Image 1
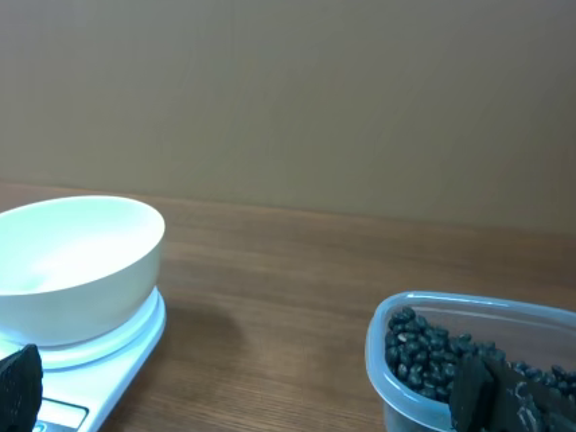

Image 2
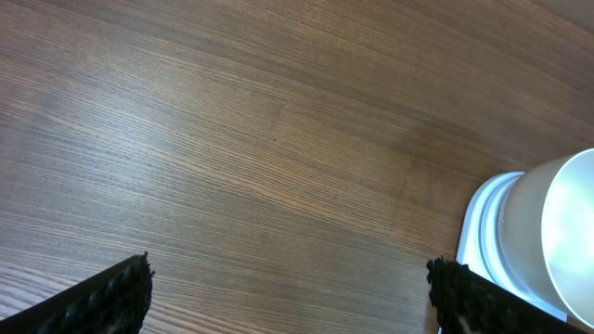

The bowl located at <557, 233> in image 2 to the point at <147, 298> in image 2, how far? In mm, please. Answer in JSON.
{"value_mm": 427}
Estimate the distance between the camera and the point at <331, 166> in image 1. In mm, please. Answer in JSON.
{"value_mm": 615}
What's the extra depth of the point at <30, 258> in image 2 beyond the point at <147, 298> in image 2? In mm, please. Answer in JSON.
{"value_mm": 162}
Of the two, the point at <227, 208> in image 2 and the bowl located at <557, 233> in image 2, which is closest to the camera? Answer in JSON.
{"value": "point at <227, 208> in image 2"}
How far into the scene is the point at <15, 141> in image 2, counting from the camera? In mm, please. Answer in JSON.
{"value_mm": 264}
